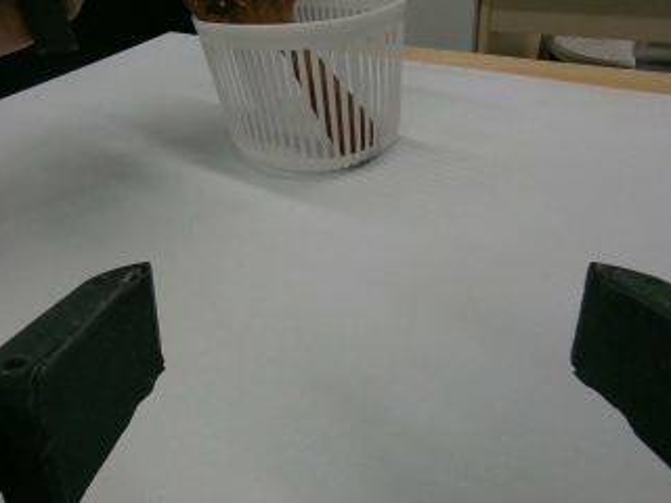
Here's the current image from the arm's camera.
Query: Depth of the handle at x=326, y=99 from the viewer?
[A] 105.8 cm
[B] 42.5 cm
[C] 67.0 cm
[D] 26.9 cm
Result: [D] 26.9 cm
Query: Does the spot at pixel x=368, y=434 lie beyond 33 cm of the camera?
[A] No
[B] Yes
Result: [A] No
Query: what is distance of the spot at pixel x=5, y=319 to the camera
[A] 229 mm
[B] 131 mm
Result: [A] 229 mm
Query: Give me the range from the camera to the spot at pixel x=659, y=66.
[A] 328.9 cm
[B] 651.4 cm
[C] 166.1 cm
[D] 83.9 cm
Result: [C] 166.1 cm
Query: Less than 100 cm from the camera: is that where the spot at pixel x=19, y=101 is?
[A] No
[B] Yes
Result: [B] Yes
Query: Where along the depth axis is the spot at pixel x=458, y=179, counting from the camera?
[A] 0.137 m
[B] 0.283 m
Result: [B] 0.283 m
